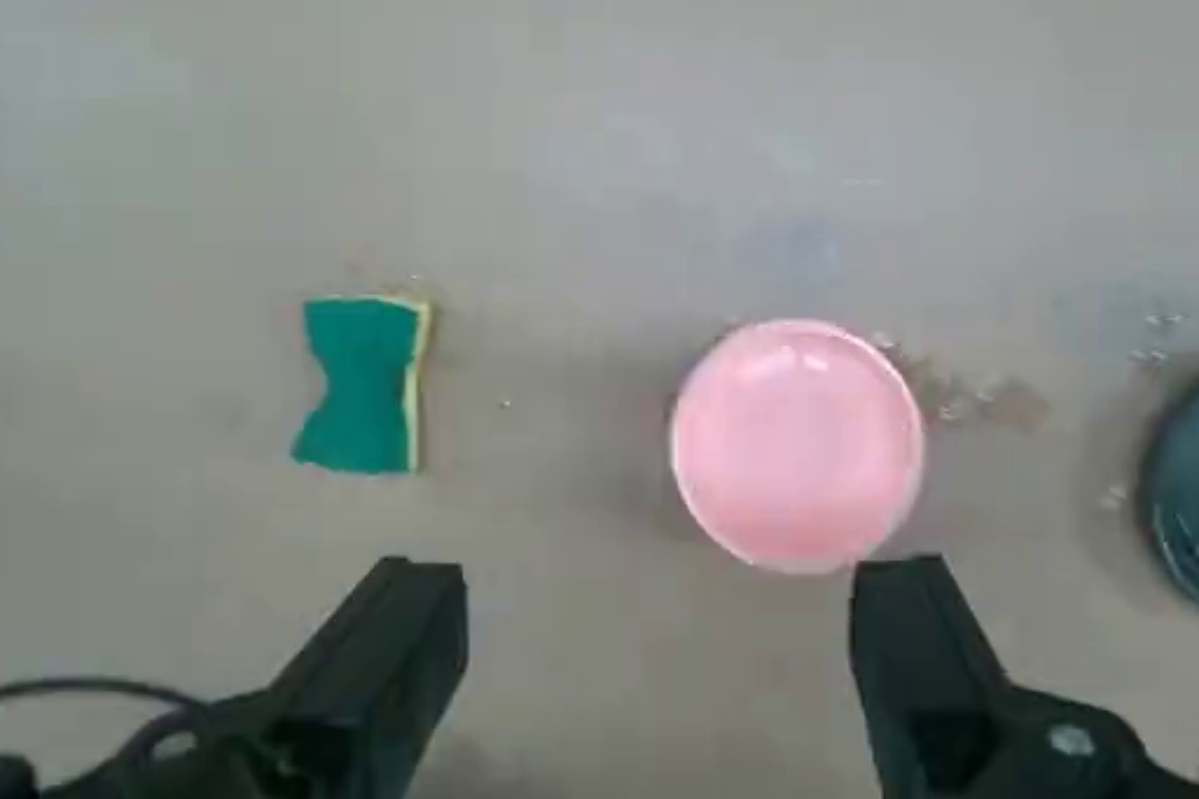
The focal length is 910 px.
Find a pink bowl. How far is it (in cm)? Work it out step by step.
Position in the image: (795, 438)
Edges: (705, 355), (887, 536)
Apparent size = √((887 - 705)² + (536 - 355)²) = 257 px
Actual size ≈ 14.2 cm
Depth = focal length · actual size / apparent size = 910 · 14.2 / 257 = 50.3 cm
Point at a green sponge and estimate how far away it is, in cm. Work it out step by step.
Position in the image: (370, 339)
Edges: (355, 470), (367, 298)
Apparent size = √((367 - 355)² + (470 - 298)²) = 172 px
Actual size ≈ 10.5 cm
Depth = focal length · actual size / apparent size = 910 · 10.5 / 172 = 55.6 cm
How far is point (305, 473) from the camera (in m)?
0.549
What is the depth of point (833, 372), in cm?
52.2
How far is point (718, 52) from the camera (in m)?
0.530
